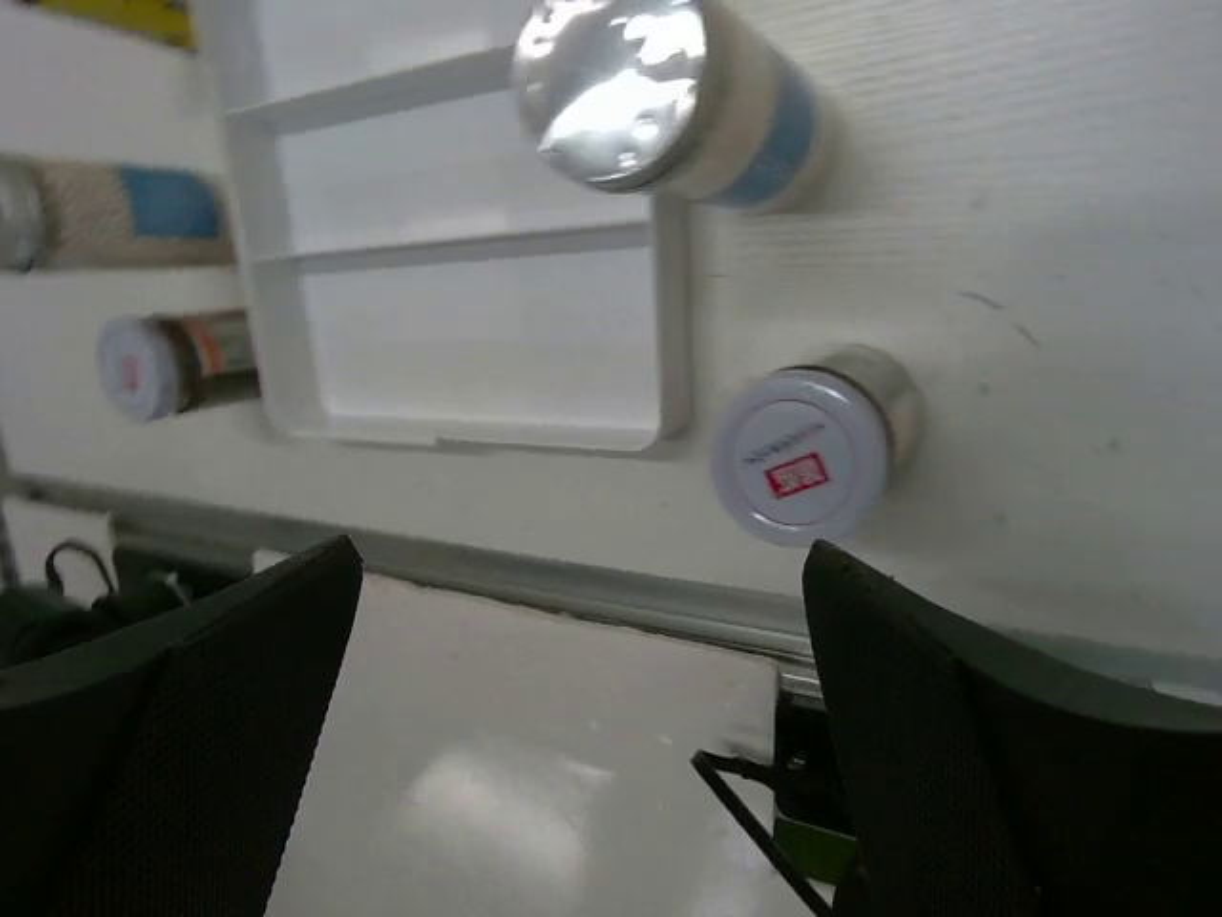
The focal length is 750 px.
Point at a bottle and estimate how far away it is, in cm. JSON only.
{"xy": [167, 363], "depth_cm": 42.5}
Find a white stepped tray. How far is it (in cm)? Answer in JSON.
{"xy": [443, 291], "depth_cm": 42.1}
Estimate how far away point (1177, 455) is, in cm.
27.9
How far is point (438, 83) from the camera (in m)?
0.387
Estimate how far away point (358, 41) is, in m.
0.405
